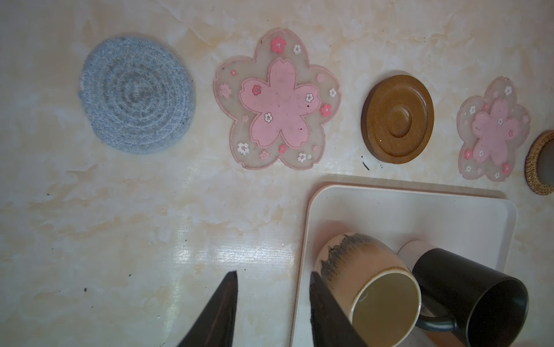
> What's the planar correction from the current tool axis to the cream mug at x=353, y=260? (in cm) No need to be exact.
8cm to the right / 8cm down.
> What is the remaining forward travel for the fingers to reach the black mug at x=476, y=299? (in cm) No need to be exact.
6cm.
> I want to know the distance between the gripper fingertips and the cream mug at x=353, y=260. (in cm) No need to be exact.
14cm.
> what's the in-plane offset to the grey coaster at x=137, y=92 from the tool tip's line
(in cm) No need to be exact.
14cm to the left / 7cm up.
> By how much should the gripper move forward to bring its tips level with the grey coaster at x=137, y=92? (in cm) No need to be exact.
15cm.
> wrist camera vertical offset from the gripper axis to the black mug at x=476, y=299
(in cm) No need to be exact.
11cm down.
